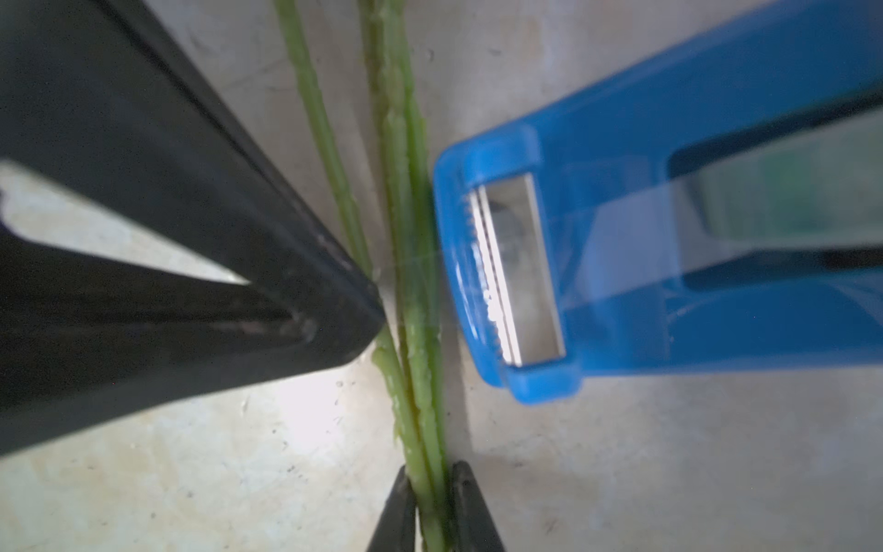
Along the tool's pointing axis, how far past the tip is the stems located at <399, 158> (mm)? 21 mm
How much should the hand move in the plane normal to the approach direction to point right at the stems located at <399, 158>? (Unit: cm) Left 1.0 cm, then up 7.9 cm
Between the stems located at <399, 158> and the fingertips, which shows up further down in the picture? The fingertips
